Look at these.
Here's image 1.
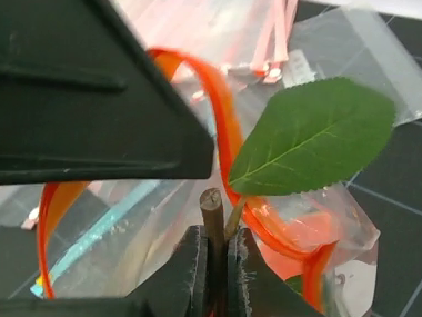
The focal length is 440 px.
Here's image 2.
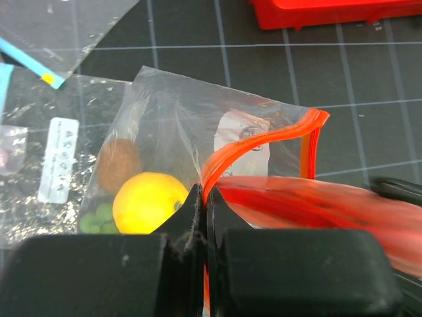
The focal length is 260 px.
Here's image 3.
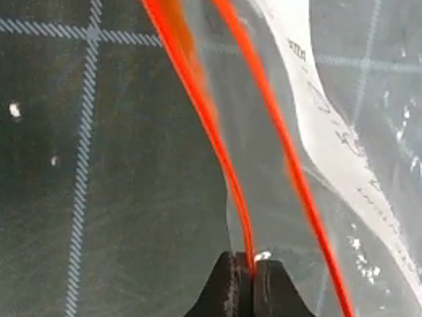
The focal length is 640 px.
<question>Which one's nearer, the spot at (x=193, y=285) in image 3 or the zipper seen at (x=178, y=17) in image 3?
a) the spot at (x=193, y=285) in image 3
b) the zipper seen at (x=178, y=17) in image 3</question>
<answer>b</answer>
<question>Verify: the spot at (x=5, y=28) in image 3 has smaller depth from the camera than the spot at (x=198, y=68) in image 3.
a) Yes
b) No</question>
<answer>a</answer>
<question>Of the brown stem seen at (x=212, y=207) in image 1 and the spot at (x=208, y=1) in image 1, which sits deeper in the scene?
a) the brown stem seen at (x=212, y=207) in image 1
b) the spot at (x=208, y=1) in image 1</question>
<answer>b</answer>
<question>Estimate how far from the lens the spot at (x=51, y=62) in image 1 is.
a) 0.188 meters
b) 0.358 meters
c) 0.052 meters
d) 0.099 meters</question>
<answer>d</answer>
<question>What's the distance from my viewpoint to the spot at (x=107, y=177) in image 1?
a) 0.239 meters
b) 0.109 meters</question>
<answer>b</answer>
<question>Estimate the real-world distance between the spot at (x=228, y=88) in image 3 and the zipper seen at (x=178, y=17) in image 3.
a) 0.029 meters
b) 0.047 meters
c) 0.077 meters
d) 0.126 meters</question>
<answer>a</answer>
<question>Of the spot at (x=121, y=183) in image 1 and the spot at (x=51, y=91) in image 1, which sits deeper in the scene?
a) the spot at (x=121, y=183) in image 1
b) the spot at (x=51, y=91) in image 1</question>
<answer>a</answer>
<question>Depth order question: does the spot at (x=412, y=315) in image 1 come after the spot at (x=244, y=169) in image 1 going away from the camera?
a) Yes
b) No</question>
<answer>a</answer>
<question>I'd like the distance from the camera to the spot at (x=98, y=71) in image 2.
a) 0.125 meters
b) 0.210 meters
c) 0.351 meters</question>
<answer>c</answer>
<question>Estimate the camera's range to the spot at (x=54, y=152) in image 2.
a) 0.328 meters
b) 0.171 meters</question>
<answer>a</answer>
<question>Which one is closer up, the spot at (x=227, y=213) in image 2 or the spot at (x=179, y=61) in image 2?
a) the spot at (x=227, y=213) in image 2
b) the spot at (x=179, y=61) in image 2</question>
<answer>a</answer>
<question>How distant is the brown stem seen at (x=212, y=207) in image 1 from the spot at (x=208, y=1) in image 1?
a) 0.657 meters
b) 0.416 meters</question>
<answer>a</answer>
